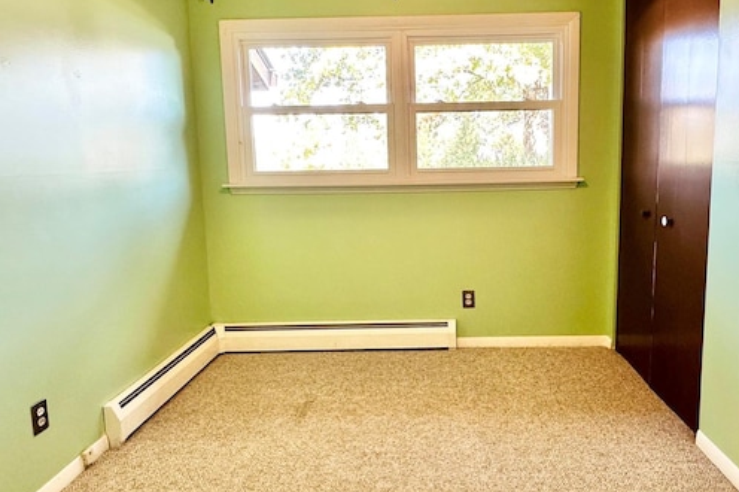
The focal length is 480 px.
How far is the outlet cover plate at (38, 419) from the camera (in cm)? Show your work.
Edges: (38, 401), (41, 433)
Physical span ≈ 11.6 cm
Span in pixels = sqrt((41 - 38)^2 + (433 - 401)^2) = 32 px
Depth = focal length * physical span / span in pixels = 480 * 11.6 / 32 = 174.0 cm
